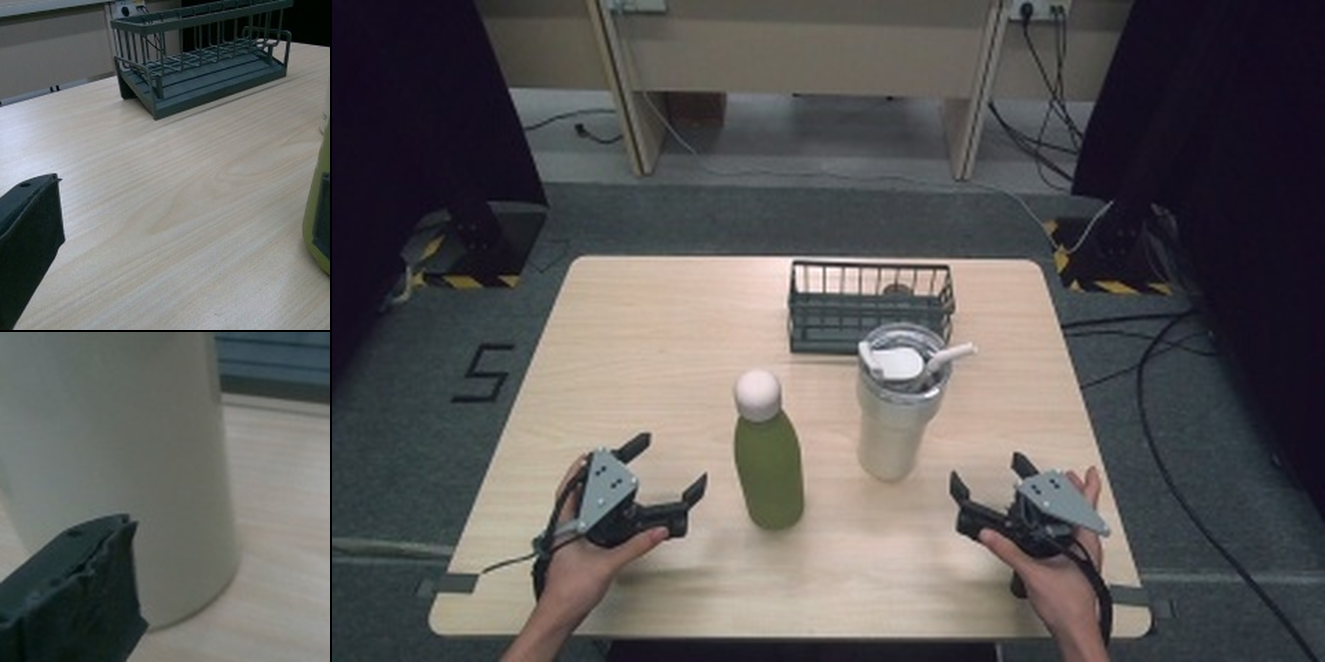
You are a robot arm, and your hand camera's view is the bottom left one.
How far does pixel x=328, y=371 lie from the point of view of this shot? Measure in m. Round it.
I'd estimate 0.32 m.

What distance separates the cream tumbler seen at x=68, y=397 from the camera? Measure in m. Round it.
About 0.14 m from the camera.

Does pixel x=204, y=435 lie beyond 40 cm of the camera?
No.

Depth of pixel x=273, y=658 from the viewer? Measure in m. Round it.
Estimated at 0.18 m.

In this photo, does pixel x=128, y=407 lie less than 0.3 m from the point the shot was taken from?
Yes.

